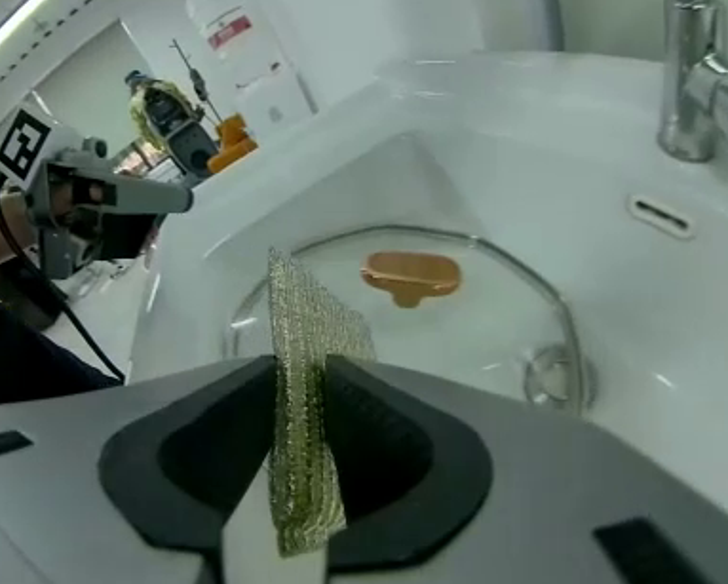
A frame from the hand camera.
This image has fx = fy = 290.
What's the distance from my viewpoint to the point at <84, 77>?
1969mm
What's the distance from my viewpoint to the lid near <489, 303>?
312mm
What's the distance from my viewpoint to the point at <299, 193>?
336mm
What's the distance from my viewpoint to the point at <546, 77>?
239mm
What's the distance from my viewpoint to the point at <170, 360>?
214mm
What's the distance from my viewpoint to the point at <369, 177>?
355mm
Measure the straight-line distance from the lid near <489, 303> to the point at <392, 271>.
147mm
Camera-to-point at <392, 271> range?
223mm
